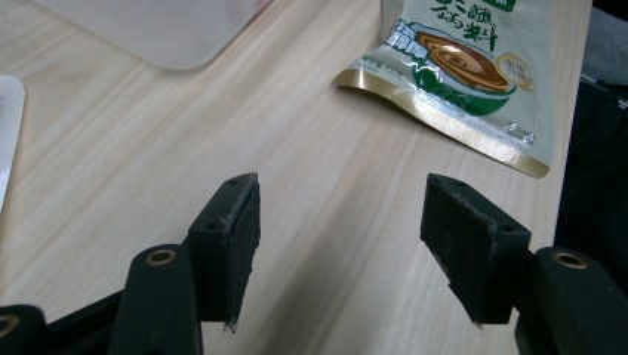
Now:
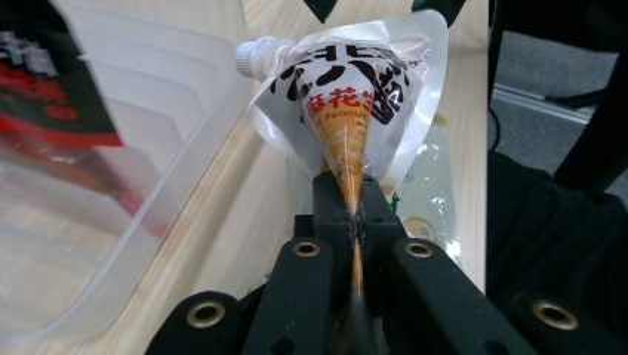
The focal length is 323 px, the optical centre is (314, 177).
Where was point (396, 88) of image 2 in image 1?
out of view
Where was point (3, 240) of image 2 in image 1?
out of view
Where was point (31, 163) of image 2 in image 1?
out of view
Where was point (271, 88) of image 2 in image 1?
out of view
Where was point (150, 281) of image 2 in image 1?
[237, 49]
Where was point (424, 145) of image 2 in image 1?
[525, 6]
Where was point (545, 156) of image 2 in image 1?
hidden
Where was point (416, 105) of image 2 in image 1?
out of view
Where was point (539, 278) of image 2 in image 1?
[597, 179]
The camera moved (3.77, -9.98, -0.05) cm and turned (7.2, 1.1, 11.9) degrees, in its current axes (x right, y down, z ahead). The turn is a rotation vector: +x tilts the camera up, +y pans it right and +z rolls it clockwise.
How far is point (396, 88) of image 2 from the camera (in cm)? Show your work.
Match in image 1: out of view, so can't triangulate
Depth by eye ≈ 12.3 cm
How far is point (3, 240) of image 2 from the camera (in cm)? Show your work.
Match in image 1: out of view, so can't triangulate
Depth by eye ≈ 19.3 cm
